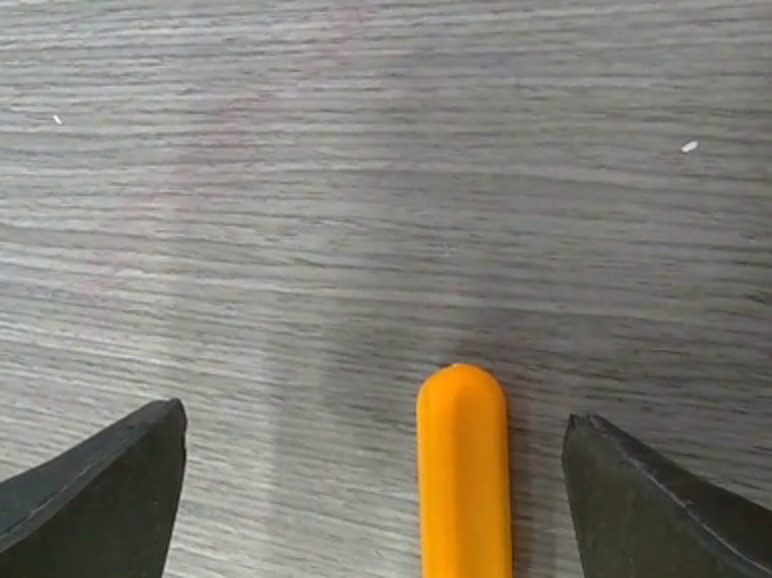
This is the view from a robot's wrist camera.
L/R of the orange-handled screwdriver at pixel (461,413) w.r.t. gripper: right
